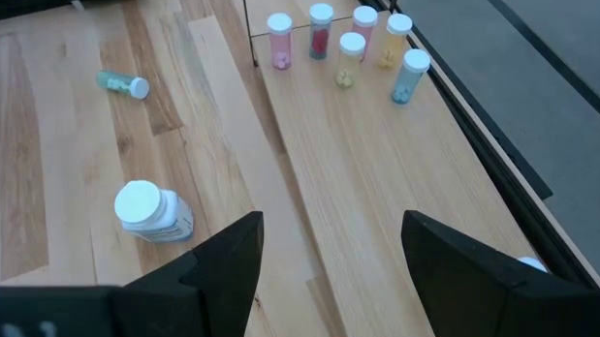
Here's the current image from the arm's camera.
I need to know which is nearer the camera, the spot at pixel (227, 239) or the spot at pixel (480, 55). the spot at pixel (227, 239)
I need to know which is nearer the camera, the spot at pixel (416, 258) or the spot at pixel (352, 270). the spot at pixel (416, 258)
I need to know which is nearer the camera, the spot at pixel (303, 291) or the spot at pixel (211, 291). the spot at pixel (211, 291)
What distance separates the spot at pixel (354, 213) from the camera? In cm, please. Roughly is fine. 31 cm
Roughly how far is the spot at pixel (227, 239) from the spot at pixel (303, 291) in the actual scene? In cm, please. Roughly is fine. 26 cm
